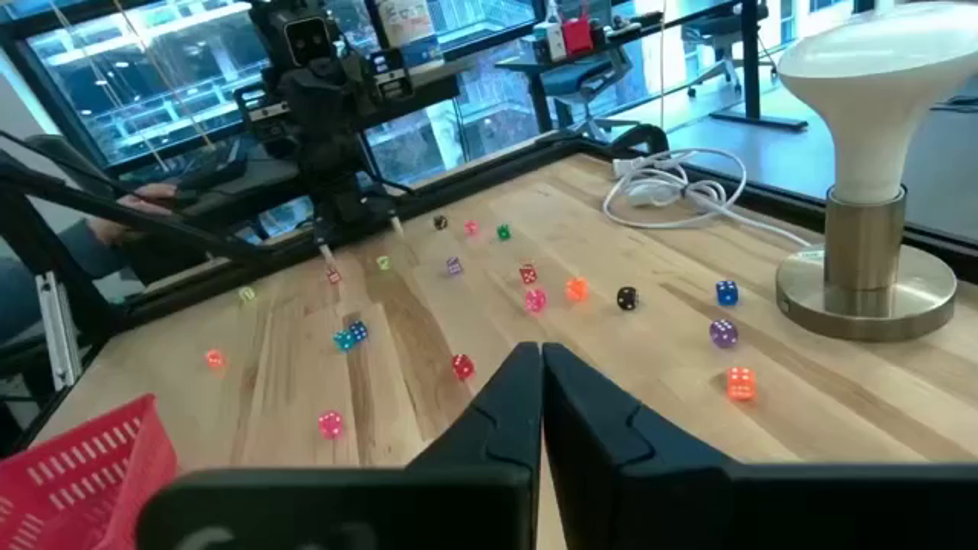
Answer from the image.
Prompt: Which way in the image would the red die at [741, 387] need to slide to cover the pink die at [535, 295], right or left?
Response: left

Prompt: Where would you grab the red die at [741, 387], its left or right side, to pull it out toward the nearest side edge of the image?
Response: right

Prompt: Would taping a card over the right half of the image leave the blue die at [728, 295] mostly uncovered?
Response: no

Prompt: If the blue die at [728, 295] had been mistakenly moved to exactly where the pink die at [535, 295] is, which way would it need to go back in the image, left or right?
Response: right

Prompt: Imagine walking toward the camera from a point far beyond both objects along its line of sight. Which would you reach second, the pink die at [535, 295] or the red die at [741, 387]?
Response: the red die

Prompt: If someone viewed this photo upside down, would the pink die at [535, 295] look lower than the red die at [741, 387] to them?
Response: yes

